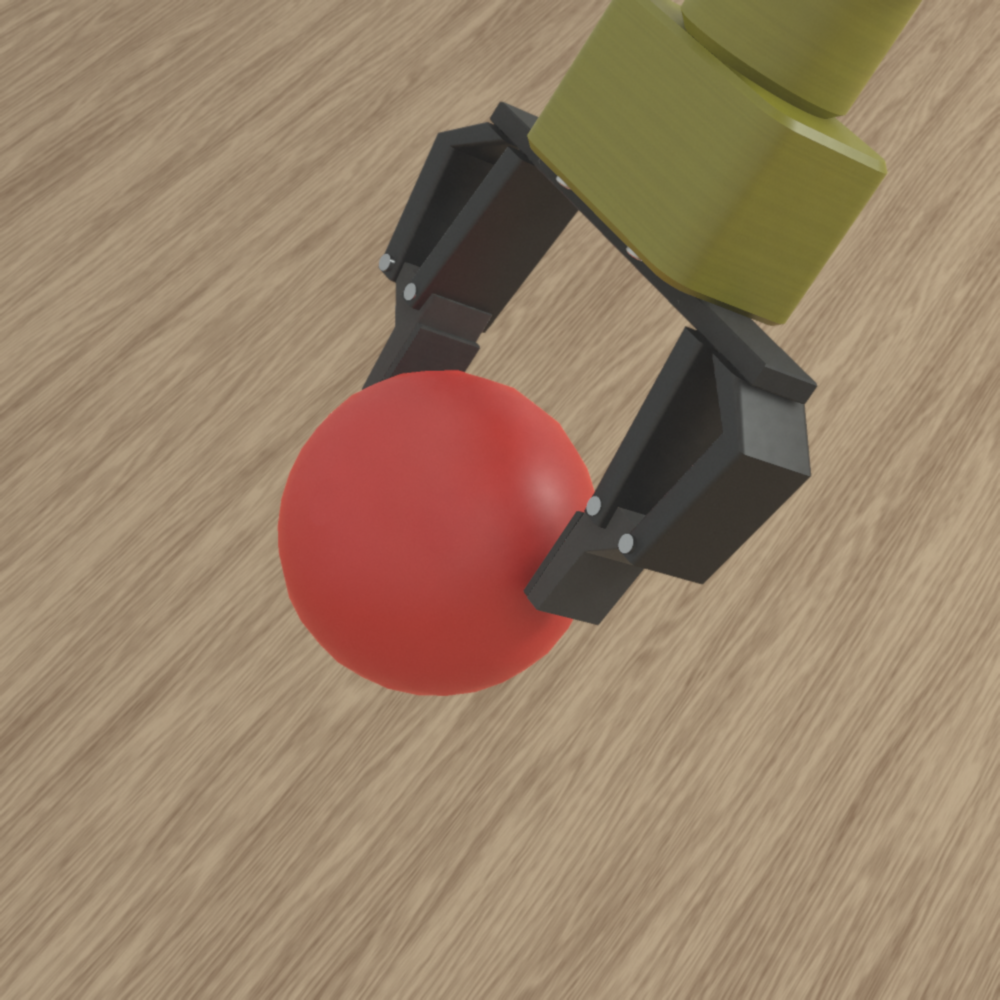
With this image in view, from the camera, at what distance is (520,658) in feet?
2.065

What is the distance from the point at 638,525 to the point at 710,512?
0.017m

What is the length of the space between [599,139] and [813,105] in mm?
52

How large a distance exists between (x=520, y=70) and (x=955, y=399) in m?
0.441

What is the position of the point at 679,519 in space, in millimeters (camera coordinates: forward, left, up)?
(578, -41, -4)

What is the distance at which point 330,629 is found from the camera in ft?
2.054

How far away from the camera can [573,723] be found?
1099 mm

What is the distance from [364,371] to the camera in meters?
1.330

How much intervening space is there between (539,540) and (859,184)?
113 millimetres

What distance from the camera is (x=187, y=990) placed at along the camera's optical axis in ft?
3.205

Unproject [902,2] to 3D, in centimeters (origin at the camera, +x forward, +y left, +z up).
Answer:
(58.4, -9.2, 11.4)

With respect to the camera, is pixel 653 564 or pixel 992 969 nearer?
pixel 653 564

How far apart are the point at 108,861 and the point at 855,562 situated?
0.376 metres

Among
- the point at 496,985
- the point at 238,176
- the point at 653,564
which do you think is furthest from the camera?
the point at 238,176

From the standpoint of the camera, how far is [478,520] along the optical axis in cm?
60.8

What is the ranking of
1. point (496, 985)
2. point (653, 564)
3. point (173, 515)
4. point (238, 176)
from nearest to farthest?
point (653, 564) < point (496, 985) < point (173, 515) < point (238, 176)

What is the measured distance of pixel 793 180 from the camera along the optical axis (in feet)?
1.904

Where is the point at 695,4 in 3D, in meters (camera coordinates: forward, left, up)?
(0.593, -0.045, 0.115)

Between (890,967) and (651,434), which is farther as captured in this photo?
(890,967)

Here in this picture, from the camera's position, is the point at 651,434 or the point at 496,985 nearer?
the point at 651,434

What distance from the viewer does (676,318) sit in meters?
1.366

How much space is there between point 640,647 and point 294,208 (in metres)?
0.444

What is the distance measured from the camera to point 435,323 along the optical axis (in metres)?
0.664
